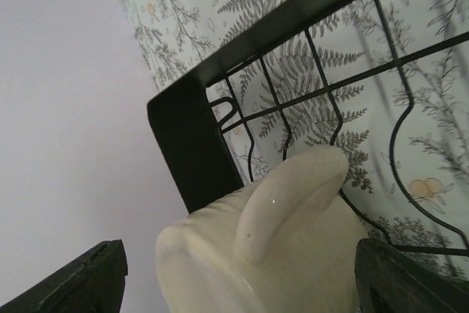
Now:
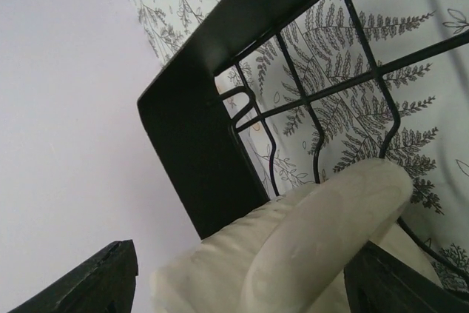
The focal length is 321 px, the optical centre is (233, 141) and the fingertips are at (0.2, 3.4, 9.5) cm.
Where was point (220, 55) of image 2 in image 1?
[214, 71]
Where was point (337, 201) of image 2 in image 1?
[299, 167]
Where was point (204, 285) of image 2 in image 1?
[208, 229]
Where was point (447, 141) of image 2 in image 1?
[375, 139]
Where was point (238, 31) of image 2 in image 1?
[231, 55]
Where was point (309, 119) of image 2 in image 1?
[280, 123]
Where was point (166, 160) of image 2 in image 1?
[168, 154]
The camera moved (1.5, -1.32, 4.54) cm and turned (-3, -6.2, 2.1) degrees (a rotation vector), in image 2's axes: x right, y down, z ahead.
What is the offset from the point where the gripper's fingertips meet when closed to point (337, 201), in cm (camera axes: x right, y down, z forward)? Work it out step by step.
In image 1: (299, 167)
Lens distortion: small
With the camera's turn undone = (299, 167) rotated by (3, 6.2, -2.1) degrees = (337, 147)
Disparity in y = 147 - 201 = -54 px
Pixels from centre = 147 - 141 = 6 px
Depth = (focal length * move down - pixels from centre * move ahead) / disparity = (321 * (-1.32) - 6 * 4.54) / (-54) = (-423.72 - 27.24) / (-54) = -450.96 / (-54) = 8.4 cm
Right of the camera = (x - centre x) * depth / focal length = (337 - 233) * 8.4 / 321 = 2.7 cm
Down from the camera = (y - centre y) * depth / focal length = (201 - 141) * 8.4 / 321 = 1.6 cm
From the fingertips = (right, down, depth) - fingertips = (2.7, 1.6, 8.4) - (0.2, 3.4, 9.5) = (2.5, -1.8, -1.1) cm
If I closed now, would that point be between the fingertips? no
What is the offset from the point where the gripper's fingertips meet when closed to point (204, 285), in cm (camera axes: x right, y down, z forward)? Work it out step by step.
In image 1: (208, 229)
Lens distortion: small
With the camera's turn undone = (208, 229) rotated by (3, 6.2, -2.1) degrees = (246, 211)
Disparity in y = 211 - 285 = -74 px
Pixels from centre = 211 - 141 = 70 px
Depth = (focal length * move down - pixels from centre * move ahead) / disparity = (321 * (-1.32) - 70 * 4.54) / (-74) = (-423.72 - 317.8) / (-74) = -741.52 / (-74) = 10.0 cm
Right of the camera = (x - centre x) * depth / focal length = (204 - 233) * 10.0 / 321 = -0.9 cm
Down from the camera = (y - centre y) * depth / focal length = (285 - 141) * 10.0 / 321 = 4.5 cm
From the fingertips = (right, down, depth) - fingertips = (-0.9, 4.5, 10.0) - (0.2, 3.4, 9.5) = (-1.1, 1.1, 0.5) cm
If I closed now, would that point be between the fingertips? maybe
